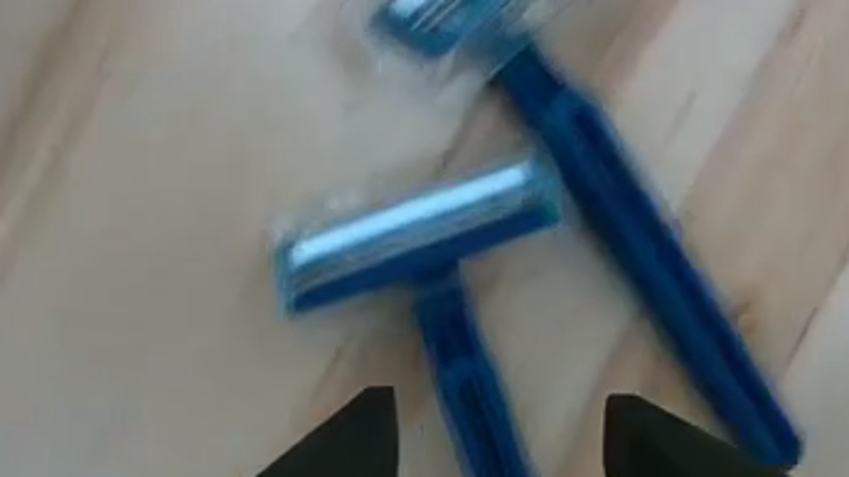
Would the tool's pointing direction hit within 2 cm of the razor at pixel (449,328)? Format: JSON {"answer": true}
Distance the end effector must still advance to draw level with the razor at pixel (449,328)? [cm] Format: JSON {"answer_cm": 1.9}
